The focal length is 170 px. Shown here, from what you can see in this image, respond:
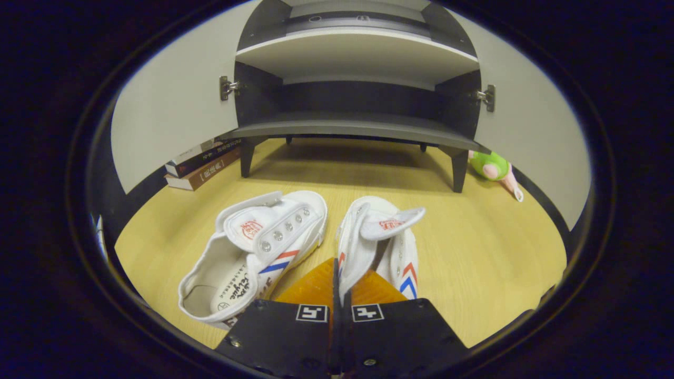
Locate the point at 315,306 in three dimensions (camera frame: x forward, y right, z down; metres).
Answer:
(0.068, -0.012, 0.066)

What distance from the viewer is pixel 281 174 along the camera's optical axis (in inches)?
13.61

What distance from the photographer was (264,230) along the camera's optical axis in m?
0.13

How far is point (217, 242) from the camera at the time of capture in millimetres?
110

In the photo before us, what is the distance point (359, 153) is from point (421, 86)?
0.32 m

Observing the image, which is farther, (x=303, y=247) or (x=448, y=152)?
(x=448, y=152)

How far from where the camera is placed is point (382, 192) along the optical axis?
11.34 inches

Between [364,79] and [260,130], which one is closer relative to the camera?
[260,130]

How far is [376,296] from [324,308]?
3.8cm

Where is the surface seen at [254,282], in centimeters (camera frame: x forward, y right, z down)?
(9.7, -6.2, 7.5)

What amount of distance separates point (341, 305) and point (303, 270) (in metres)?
0.10

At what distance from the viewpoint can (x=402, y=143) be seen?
535 millimetres

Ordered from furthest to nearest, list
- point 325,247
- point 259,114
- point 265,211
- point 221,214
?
point 259,114
point 325,247
point 265,211
point 221,214

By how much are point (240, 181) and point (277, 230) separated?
25.8cm

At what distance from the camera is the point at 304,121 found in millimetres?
256

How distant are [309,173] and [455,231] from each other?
0.30 m

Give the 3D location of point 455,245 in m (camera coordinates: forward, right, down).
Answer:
(0.180, 0.160, 0.081)

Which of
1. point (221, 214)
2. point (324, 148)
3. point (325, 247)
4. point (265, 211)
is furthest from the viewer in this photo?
point (324, 148)

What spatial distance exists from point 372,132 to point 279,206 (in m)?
0.16

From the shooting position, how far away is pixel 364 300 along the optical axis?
0.271 ft

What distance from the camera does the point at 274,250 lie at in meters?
0.12

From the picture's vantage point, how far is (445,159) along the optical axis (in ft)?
1.42

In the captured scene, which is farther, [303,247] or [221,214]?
[303,247]
